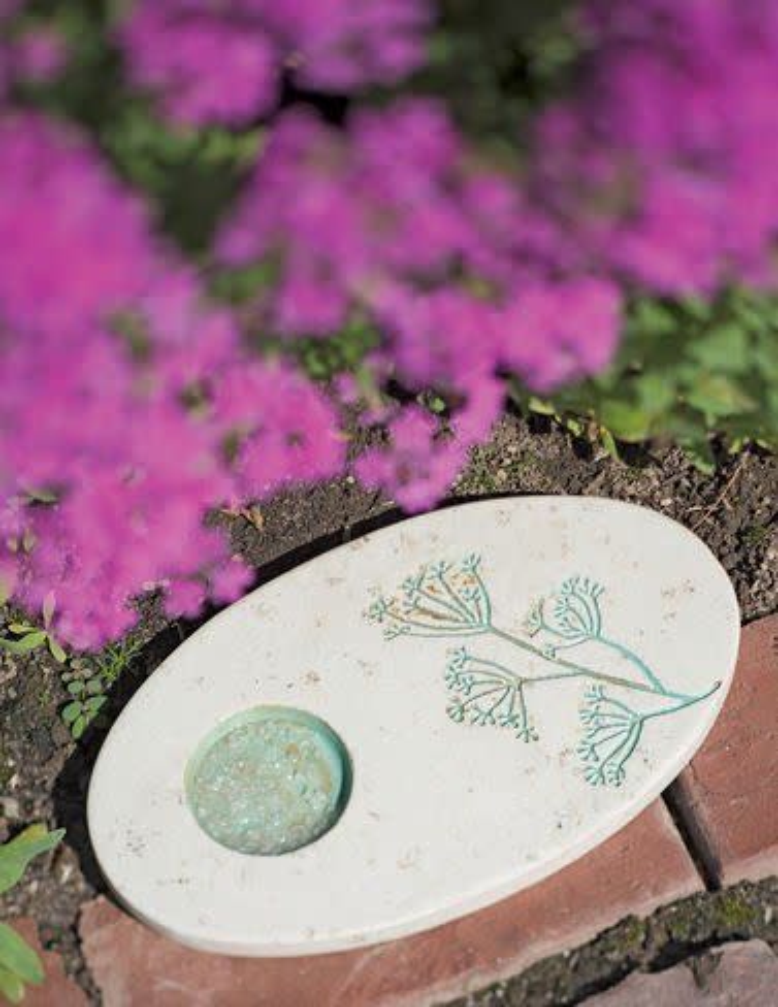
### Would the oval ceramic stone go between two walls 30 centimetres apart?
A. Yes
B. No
A

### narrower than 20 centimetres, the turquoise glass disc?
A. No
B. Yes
B

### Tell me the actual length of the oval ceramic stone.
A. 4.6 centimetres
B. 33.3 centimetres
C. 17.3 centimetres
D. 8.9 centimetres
B

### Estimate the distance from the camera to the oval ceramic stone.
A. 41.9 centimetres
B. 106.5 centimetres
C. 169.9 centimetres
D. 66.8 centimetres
B

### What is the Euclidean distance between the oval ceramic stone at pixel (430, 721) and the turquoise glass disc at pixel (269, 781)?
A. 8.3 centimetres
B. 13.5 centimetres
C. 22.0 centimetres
A

